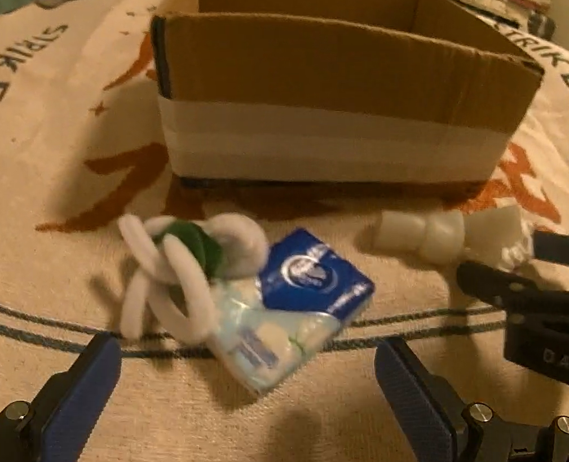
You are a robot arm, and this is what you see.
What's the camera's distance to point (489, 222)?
About 172 millimetres

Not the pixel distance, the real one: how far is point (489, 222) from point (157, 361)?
About 186 millimetres

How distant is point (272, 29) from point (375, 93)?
About 56 millimetres

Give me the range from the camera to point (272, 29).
About 123 millimetres

